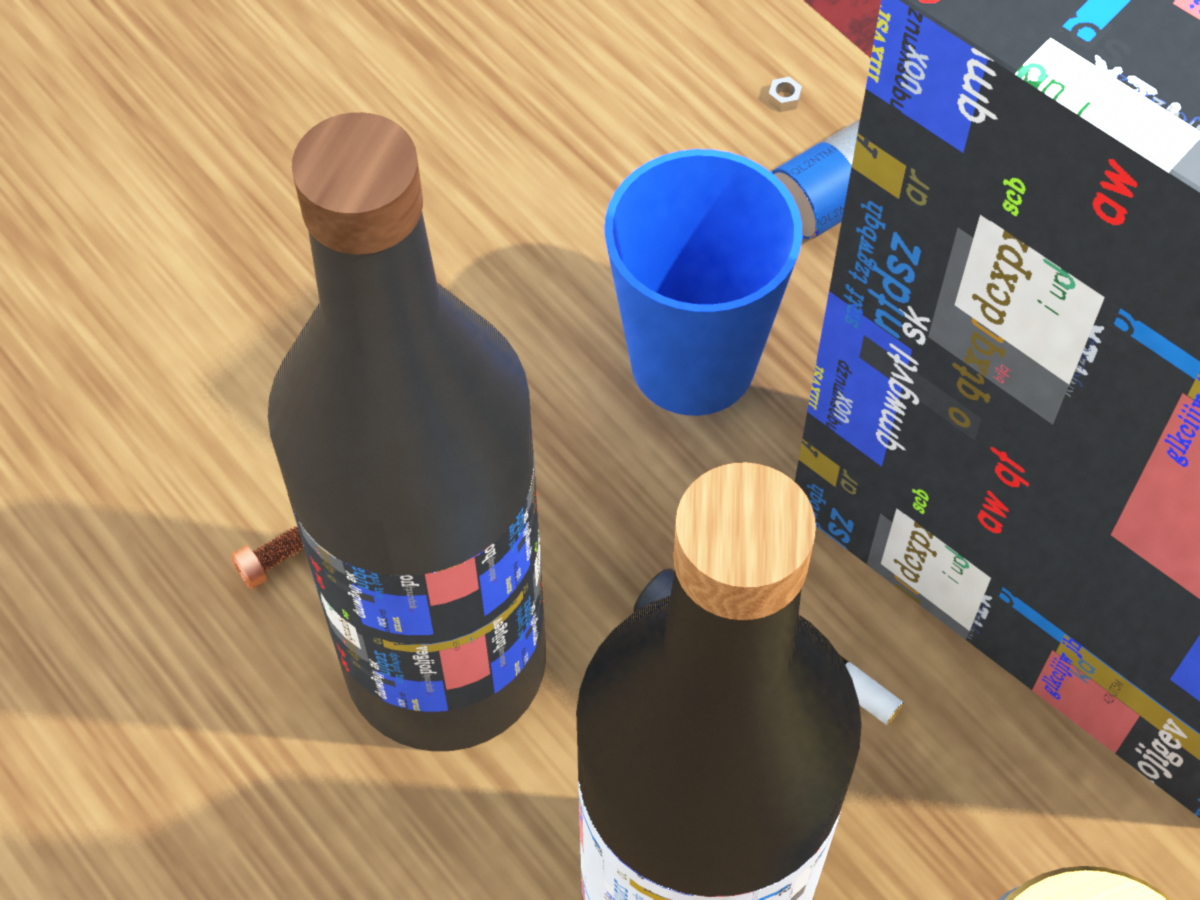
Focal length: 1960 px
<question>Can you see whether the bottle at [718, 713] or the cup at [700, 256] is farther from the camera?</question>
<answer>The cup.</answer>
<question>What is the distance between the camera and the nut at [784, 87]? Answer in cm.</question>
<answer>About 85.8 centimeters.</answer>
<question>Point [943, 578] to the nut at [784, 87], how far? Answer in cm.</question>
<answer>About 25.6 centimeters.</answer>
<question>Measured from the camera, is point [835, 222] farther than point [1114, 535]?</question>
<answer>Yep.</answer>
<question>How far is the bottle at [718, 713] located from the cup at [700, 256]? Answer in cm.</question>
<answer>About 33.3 centimeters.</answer>
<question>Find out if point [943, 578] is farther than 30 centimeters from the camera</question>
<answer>Yep.</answer>
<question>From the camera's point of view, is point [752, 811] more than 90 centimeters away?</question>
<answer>Nope.</answer>
